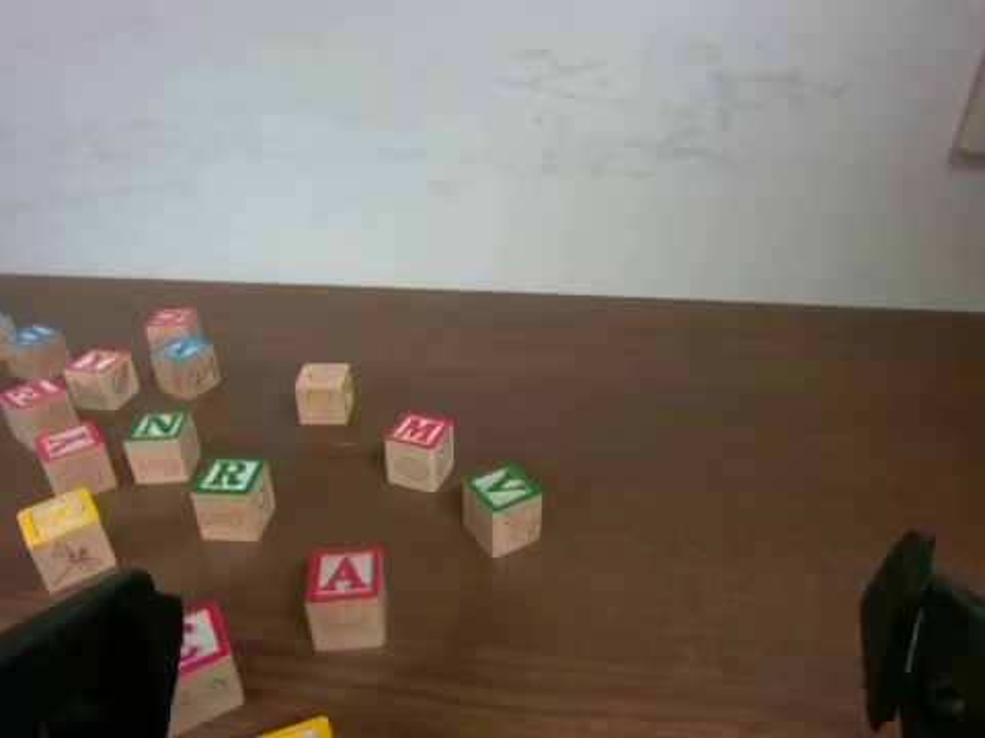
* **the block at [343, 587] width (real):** 3.2 centimeters.
